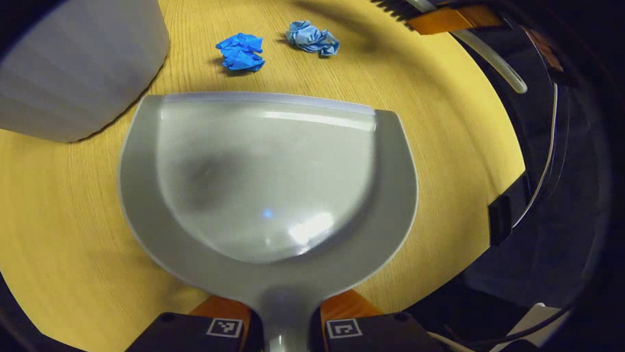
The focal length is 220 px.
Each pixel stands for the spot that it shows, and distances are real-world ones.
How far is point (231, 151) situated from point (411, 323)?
14.9cm

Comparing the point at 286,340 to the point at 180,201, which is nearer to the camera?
the point at 286,340

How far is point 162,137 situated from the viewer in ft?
0.405

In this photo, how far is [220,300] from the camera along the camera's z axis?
87 millimetres

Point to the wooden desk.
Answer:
(52, 218)

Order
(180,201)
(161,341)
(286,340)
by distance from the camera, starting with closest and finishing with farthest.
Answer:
(161,341) < (286,340) < (180,201)

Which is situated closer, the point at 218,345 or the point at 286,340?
the point at 218,345

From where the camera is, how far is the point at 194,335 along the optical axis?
5.1 centimetres

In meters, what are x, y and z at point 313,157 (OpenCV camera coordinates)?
(0.001, -0.015, 0.150)

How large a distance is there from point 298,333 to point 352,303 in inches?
1.29

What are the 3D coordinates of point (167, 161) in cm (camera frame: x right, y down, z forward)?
(-9.6, -1.3, 12.3)

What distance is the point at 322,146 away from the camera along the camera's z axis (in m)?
0.153

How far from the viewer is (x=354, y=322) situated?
0.225ft

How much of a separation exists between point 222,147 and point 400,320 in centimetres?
14.9

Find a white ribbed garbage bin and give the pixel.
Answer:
(79,68)

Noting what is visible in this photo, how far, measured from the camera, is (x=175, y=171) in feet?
0.408

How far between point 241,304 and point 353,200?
10.5 cm

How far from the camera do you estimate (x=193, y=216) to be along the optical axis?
12.3 centimetres

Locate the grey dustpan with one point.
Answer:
(268,177)

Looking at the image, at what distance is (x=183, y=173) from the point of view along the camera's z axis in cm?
12.6
